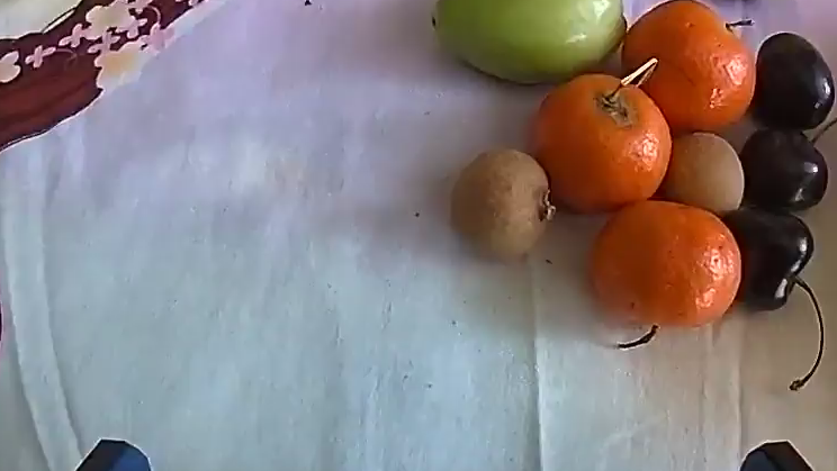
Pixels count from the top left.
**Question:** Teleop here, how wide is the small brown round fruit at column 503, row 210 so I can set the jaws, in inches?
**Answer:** 0.9 inches.

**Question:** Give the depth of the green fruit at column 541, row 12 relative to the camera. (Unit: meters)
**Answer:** 0.177 meters.

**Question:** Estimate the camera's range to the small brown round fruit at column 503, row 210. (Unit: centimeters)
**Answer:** 16.5 centimeters.

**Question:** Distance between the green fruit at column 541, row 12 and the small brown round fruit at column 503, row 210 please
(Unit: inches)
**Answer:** 2.3 inches.

